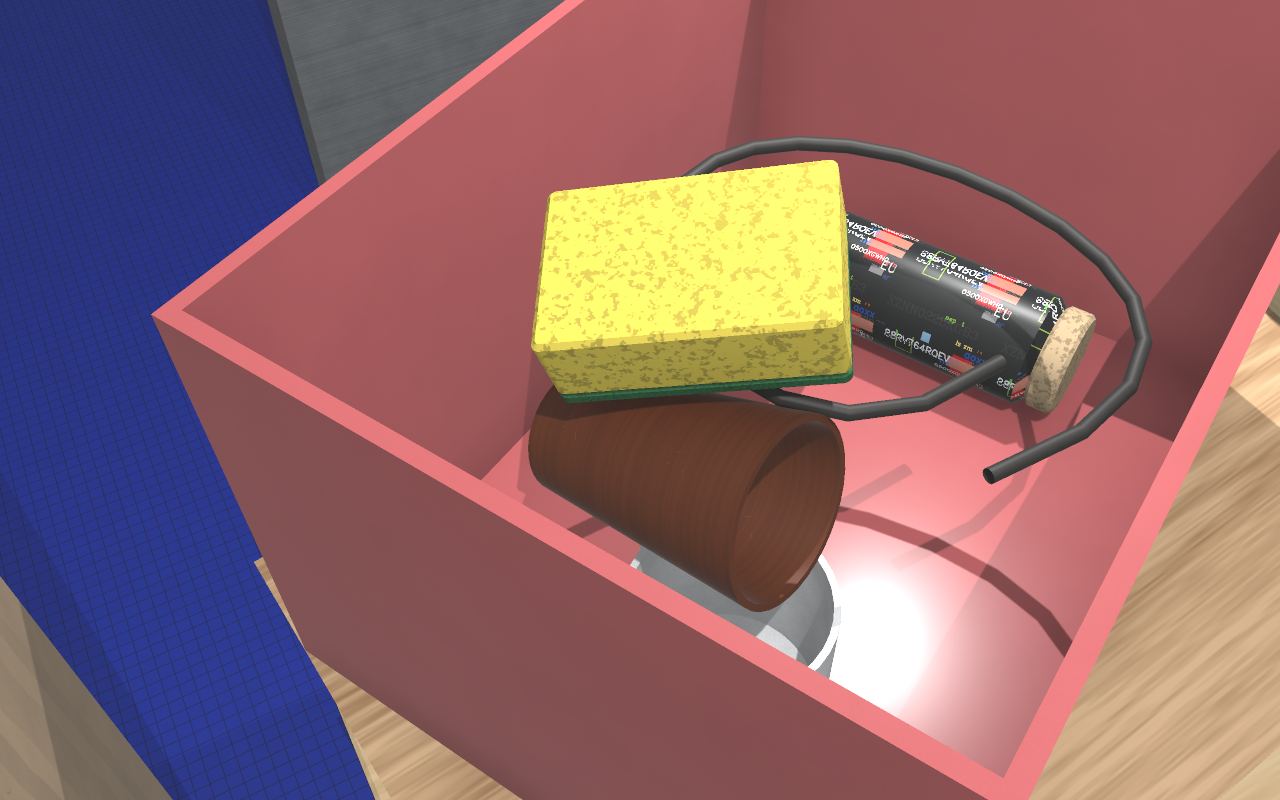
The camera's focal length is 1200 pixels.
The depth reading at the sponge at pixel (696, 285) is 0.42 m.
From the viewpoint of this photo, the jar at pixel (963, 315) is 0.62 m away.
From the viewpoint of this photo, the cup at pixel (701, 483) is 0.43 m away.
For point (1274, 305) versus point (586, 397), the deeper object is point (1274, 305).
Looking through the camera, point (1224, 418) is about 0.64 m away.
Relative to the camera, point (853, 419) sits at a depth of 0.44 m.
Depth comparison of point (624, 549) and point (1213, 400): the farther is point (624, 549).
